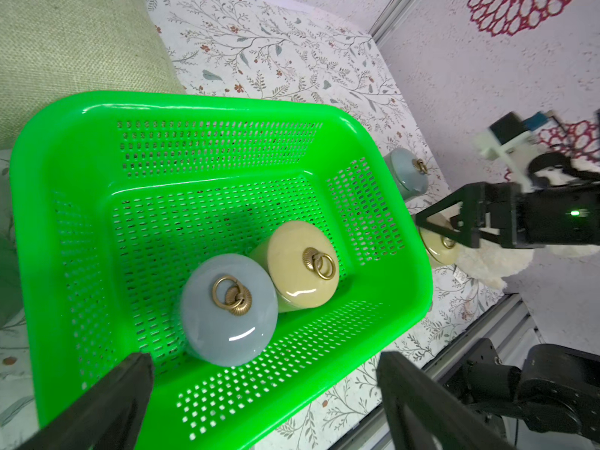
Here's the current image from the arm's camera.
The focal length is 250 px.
Calculate the distance from the grey-blue canister at (230, 312) to point (416, 377).
Roughly 13.2 cm.
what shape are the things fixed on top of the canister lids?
they're round, open rings.
Given point (457, 348) and point (213, 308), return the one farther from the camera.
Point (457, 348) lies farther out.
Would you say the grey-blue canister at (230, 312) or point (416, 377) is farther from the camera?
That's the grey-blue canister at (230, 312).
Does point (289, 81) lie beyond 60 cm of the camera? True or false?
False.
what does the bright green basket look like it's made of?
shiny plastic
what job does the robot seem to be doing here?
it seems to be moving canisters into or out of a green basket.
